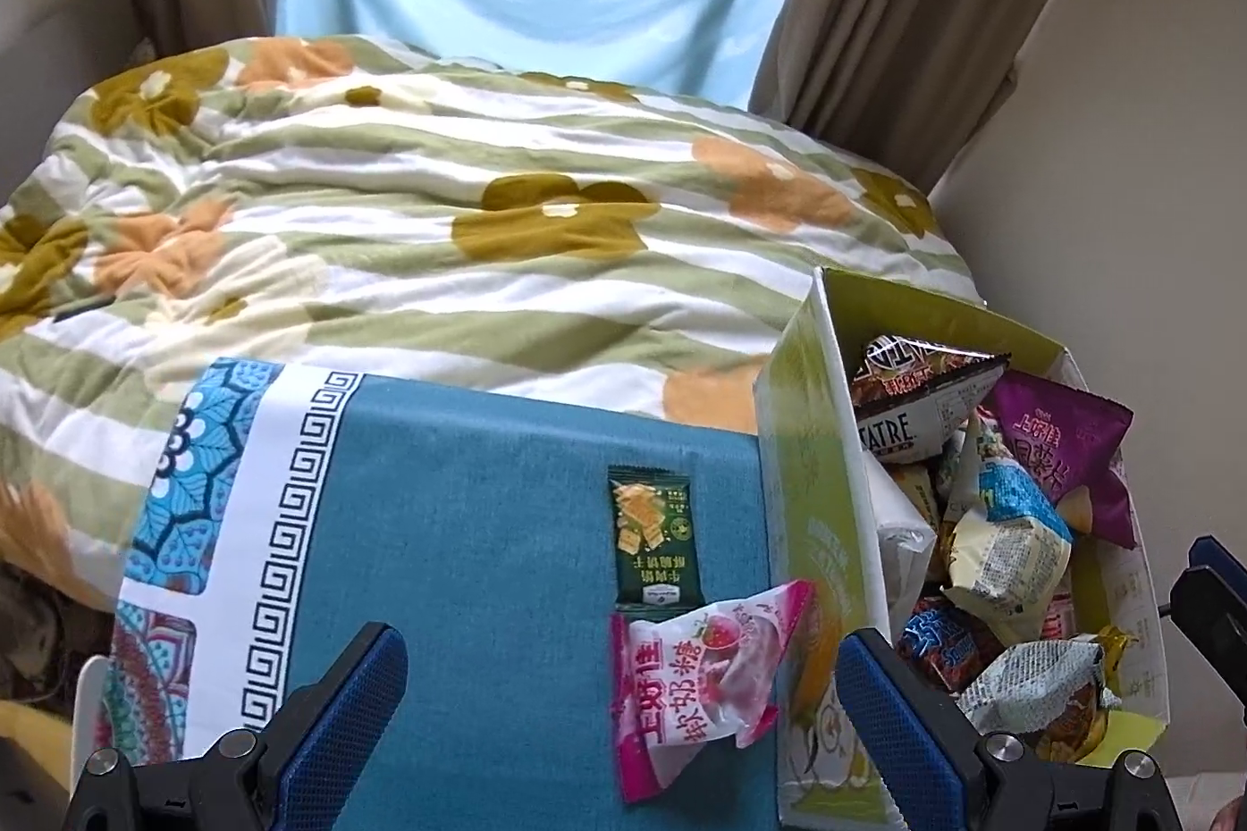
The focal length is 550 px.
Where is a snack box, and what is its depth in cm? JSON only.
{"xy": [814, 478], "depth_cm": 29.2}
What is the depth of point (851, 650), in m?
0.11
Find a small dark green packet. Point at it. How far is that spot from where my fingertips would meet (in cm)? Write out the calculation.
Where the fingertips would meet: pixel (622, 624), depth ≈ 13.1 cm
Small dark green packet: pixel (656, 558), depth ≈ 33.0 cm
Forward = object depth − fingertip depth = 33.0 − 13.1 = 19.9 cm
Right of the fingertips ≈ 2.0 cm
Down from the fingertips ≈ 1.2 cm
Distance = √(forward² + right² + down²) = √(19.9² + 2.0² + 1.2²) = 20.0 cm
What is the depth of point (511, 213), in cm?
71.0
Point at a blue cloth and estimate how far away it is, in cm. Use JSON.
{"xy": [661, 11], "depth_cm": 92.0}
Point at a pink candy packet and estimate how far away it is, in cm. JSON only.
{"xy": [691, 675], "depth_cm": 27.4}
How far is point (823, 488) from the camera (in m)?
0.28
